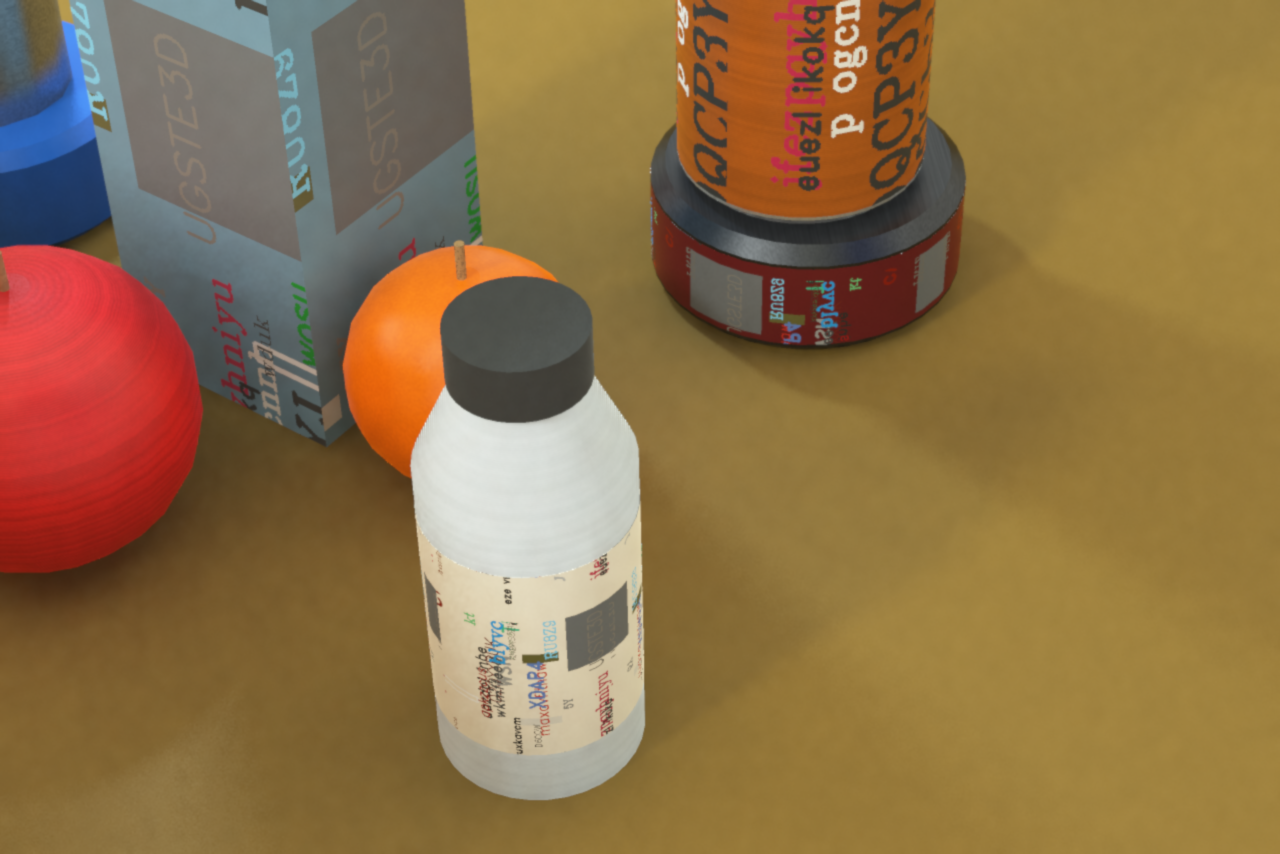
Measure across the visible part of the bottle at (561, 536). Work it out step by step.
Real size ≈ 4.6 cm
Opposite edges: (418, 541), (640, 534)
Size in pixels = √((640 - 418)² + (541 - 534)²) = 222 px
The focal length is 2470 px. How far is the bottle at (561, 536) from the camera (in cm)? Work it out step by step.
Distance = focal length · real size / size in pixels = 2470 · 4.6 / 222 = 51.2 cm
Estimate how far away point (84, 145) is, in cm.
68.2
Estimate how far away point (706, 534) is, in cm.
60.6
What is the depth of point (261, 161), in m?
0.578
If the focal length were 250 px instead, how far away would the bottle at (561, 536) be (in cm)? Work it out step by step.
Distance = focal length · real size / size in pixels = 250 · 4.6 / 222 = 5.2 cm
